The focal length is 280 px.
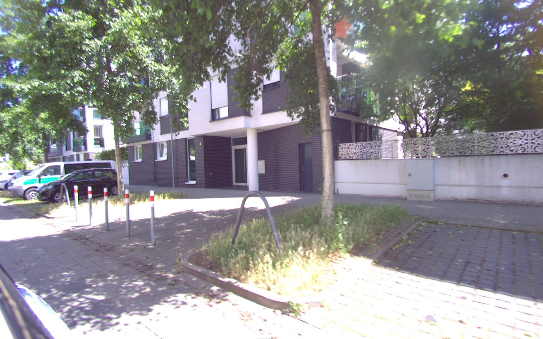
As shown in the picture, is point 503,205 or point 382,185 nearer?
point 503,205

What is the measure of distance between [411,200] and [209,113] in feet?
34.4

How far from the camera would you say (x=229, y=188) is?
51.1 ft

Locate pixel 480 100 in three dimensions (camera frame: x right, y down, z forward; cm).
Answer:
(791, -246, 1046)

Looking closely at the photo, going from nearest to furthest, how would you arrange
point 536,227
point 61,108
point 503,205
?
point 536,227
point 503,205
point 61,108

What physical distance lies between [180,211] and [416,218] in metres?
6.48

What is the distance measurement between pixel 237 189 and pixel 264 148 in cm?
263

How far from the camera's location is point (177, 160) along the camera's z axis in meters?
18.0

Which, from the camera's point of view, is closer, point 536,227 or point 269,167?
point 536,227

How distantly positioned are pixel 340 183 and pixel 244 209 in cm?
443

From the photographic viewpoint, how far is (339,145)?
442 inches

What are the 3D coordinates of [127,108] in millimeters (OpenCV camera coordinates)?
(-5163, -2174, 10431)

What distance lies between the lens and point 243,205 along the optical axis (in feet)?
30.0

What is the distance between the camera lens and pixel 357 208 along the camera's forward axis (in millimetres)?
6936

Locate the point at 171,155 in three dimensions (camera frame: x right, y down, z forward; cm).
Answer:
(-608, -79, 1793)

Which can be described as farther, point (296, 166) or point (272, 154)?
point (272, 154)

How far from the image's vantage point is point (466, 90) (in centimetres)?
958

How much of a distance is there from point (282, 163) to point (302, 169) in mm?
1429

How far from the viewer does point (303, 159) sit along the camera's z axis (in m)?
12.6

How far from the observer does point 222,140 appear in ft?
57.1

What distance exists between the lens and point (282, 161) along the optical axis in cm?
1372

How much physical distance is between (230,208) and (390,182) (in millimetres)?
5507

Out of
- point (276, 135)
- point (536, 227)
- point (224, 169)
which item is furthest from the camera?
point (224, 169)
